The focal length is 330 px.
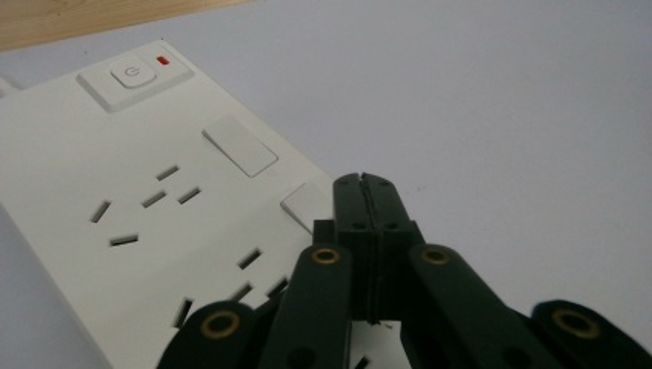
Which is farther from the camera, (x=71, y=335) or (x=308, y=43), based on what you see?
(x=308, y=43)

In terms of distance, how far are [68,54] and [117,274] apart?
5.86 inches

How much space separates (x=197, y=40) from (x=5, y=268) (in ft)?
0.484

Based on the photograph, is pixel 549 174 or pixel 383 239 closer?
pixel 383 239

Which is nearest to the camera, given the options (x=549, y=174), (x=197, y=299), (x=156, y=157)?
(x=197, y=299)

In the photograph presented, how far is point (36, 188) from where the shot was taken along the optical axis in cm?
10.7

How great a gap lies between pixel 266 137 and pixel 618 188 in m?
0.186

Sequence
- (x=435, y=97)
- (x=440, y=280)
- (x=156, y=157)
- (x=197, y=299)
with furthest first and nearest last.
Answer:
1. (x=435, y=97)
2. (x=156, y=157)
3. (x=197, y=299)
4. (x=440, y=280)

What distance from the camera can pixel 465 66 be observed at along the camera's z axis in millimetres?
222

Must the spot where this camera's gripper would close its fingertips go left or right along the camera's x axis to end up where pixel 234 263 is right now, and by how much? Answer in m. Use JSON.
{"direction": "left", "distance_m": 0.037}

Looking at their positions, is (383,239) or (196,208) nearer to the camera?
(383,239)

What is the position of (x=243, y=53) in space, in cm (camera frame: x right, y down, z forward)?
(-5.0, -7.9, 20.0)

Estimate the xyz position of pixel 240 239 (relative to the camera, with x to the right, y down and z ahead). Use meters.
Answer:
(-0.027, 0.017, 0.106)

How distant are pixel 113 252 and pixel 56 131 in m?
0.057

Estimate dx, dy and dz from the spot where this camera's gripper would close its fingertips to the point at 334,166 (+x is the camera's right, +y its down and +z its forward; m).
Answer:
(-0.006, -0.016, 0.046)

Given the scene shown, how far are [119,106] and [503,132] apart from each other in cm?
19.1

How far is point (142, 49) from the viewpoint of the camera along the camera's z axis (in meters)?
0.150

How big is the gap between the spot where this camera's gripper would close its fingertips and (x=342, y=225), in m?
0.035

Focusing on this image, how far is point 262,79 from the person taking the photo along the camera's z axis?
18.8 cm

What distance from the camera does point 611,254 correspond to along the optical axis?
151 mm

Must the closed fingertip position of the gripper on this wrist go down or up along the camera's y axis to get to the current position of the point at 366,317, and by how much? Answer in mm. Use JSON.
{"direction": "down", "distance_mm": 24}

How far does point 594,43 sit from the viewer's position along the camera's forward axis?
0.866ft

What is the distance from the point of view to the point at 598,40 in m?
0.268

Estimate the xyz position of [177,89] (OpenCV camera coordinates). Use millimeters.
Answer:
(-63, -40, 140)

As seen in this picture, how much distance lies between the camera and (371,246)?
0.255 ft

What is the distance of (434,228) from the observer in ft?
0.482

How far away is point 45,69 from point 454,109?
22.1cm
